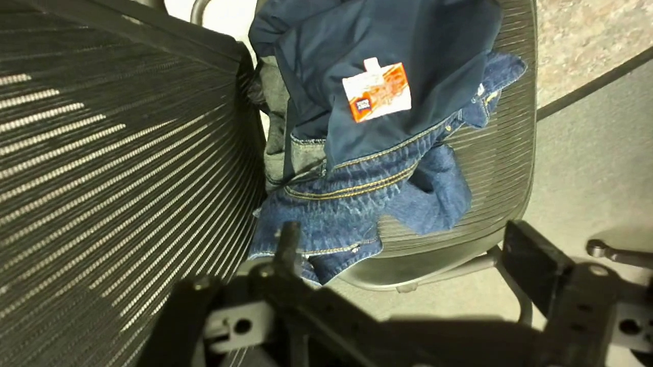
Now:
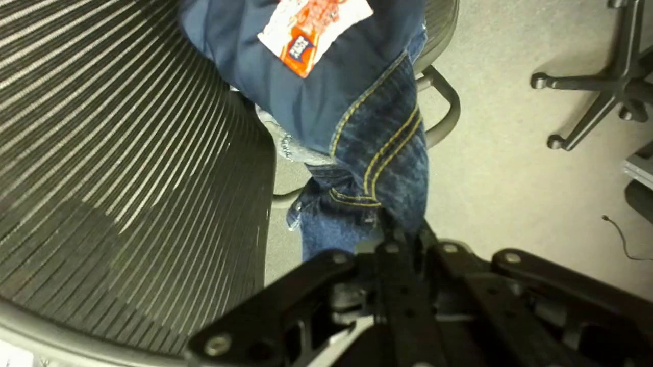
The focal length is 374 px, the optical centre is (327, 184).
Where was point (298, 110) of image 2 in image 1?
moved
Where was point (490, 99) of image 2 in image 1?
hidden
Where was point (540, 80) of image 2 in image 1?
[597, 249]
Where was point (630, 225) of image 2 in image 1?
out of view
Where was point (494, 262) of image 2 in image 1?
on the gripper
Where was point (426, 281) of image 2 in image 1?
on the gripper
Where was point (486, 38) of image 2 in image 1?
[543, 198]
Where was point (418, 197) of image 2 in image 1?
moved
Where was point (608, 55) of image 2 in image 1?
out of view
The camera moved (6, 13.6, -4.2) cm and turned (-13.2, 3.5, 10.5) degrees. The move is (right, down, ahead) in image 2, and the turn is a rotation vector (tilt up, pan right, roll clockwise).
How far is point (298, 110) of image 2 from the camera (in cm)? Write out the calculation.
Same point in image 1: it moved, so can't triangulate
Estimated depth ≈ 15.9 cm
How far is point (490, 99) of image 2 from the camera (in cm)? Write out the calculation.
Same point in image 1: hidden, so can't triangulate
Estimated depth ≈ 142.8 cm
